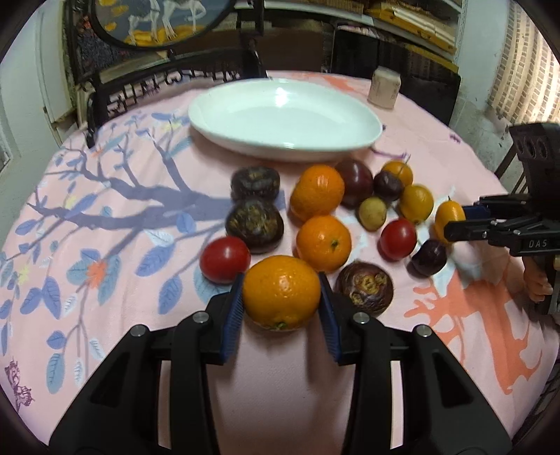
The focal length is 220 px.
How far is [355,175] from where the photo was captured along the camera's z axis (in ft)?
0.55

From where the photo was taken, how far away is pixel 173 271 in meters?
0.14

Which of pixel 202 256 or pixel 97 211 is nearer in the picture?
pixel 202 256

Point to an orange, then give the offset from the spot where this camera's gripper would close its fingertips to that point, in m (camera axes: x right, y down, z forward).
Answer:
(282, 292), offset (0.001, -0.004, -0.039)

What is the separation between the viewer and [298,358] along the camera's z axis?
0.11 metres

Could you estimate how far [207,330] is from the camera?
0.07 metres

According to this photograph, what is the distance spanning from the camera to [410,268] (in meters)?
0.15

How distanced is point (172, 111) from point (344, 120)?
0.29 m

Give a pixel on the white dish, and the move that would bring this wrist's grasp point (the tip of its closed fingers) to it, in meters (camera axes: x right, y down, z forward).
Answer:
[285,117], offset (0.009, -0.183, 0.151)

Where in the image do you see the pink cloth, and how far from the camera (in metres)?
(280, 392), 0.093 metres

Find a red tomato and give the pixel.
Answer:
[225, 258]

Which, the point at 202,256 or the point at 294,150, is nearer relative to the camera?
the point at 202,256

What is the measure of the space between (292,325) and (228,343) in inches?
1.26

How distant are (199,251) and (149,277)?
4.2 cm

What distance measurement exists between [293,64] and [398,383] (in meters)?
1.25

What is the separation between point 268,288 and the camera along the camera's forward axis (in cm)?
9.2

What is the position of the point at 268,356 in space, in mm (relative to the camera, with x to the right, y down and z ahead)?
(-7, 78, 107)

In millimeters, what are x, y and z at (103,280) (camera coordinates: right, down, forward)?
(-138, 46, 121)

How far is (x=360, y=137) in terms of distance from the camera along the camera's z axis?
0.25 m

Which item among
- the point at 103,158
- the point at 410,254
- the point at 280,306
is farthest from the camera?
the point at 103,158

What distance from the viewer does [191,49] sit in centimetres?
77.1
